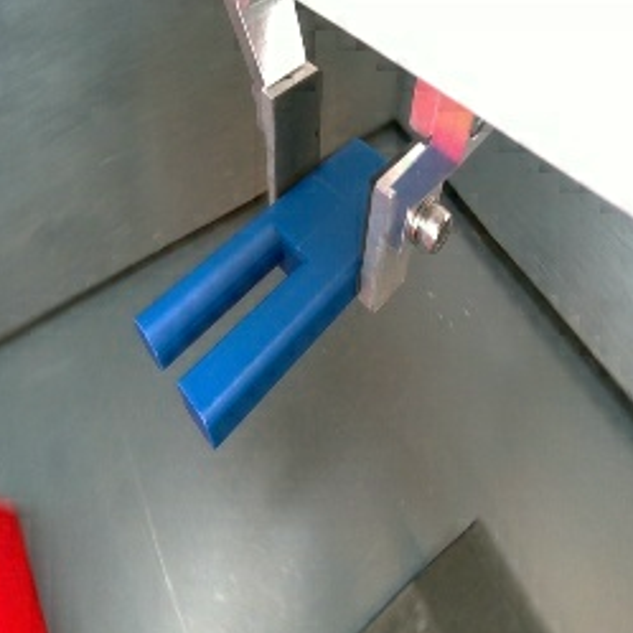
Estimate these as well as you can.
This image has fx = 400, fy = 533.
**Question:** depth of the point at (461, 484)
I need it in centimeters. Just the number.
**Answer:** 21.4

**Question:** Please report the distance between the lens and the point at (232, 199). I need it in centimeters. Just the number.
**Answer:** 27.7

**Question:** Am I right that the point at (138, 563) is closer to the camera than the point at (446, 146), or not? Write 1 for yes and 0 for no.
**Answer:** 0

**Question:** How far is the point at (270, 115) from where the picture was taken (centimeters)? Just the number.
**Answer:** 14.0

**Question:** Distance, the point at (270, 115) to the point at (461, 484) (centimeters)? Just the number.
**Answer:** 17.0

**Question:** The point at (410, 347) is how far from the camera (centimeters)? Just the number.
**Answer:** 24.7

**Question:** Range to the point at (57, 308) (centimeters)? Just the number.
**Answer:** 24.7

